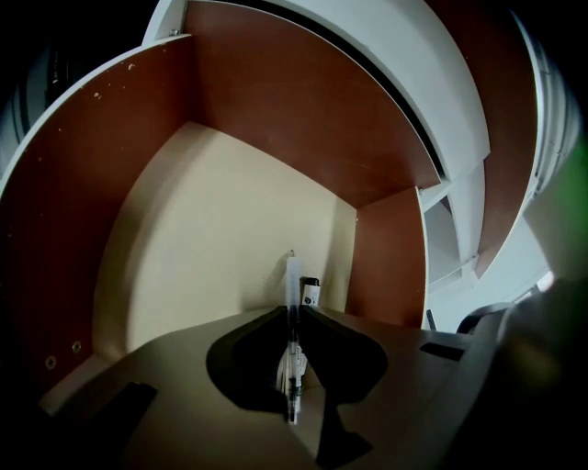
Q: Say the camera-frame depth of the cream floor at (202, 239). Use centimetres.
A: 9.8 centimetres, roughly.
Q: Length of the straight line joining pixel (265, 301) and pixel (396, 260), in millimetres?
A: Close to 134 millimetres.
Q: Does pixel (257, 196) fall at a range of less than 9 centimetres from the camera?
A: no
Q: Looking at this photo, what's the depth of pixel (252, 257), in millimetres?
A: Its depth is about 114 millimetres.
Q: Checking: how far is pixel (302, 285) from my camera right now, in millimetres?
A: Depth: 134 millimetres.
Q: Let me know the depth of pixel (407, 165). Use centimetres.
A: I'd estimate 10.2 centimetres.
